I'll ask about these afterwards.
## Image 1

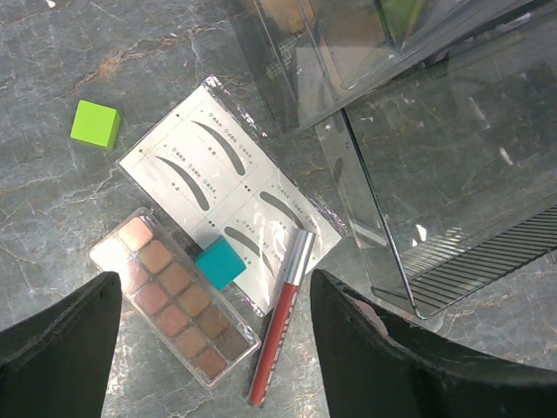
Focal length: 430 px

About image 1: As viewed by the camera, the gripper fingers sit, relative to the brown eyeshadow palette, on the right.
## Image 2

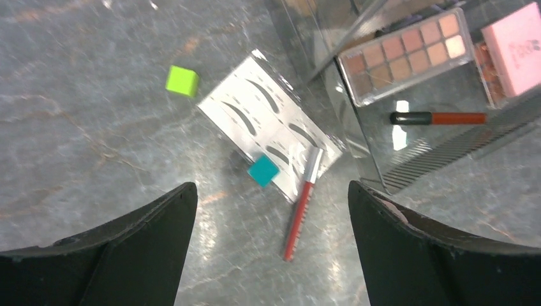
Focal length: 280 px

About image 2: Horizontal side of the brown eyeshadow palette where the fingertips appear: left
